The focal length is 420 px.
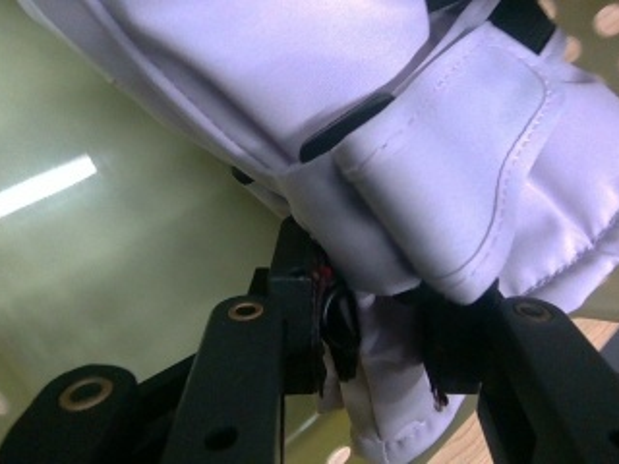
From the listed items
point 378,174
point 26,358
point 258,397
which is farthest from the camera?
point 26,358

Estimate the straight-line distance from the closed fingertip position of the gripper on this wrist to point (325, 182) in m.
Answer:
0.04

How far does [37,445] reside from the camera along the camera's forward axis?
4.9 centimetres

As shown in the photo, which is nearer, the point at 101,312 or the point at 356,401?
the point at 356,401

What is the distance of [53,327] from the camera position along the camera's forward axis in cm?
13.3

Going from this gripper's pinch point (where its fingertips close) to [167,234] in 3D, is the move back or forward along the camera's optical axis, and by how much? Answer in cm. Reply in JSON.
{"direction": "forward", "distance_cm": 3.3}

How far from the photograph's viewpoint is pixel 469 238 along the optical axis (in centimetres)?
7.9

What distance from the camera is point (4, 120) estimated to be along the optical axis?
0.14 m

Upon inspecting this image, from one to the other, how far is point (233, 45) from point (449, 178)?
0.05 m

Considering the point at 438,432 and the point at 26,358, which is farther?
the point at 26,358

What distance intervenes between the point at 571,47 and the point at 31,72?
175 mm

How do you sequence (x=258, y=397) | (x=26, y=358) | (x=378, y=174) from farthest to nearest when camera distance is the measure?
(x=26, y=358)
(x=378, y=174)
(x=258, y=397)

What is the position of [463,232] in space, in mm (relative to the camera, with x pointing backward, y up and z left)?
(-79, 0, -29)

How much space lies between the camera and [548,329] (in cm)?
6.5

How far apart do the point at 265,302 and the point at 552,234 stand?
74mm

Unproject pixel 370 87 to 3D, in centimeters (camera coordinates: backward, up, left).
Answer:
(-8.4, 2.9, -1.2)

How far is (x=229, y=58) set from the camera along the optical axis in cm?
7.6

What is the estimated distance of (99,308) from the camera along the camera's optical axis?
0.451 ft

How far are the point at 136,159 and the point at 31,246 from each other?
42 millimetres

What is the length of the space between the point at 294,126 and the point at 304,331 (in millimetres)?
40

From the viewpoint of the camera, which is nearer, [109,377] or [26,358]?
[109,377]

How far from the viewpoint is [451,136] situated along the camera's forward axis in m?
0.08

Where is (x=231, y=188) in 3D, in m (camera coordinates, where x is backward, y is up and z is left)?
(-0.155, 0.016, 0.029)

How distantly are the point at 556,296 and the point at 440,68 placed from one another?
0.06 metres

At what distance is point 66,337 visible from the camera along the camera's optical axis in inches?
5.28

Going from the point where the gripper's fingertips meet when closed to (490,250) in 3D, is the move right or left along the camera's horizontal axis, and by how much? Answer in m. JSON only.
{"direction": "right", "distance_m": 0.021}

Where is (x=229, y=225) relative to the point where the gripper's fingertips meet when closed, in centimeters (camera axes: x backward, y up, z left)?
(-4.0, 1.0, 4.3)
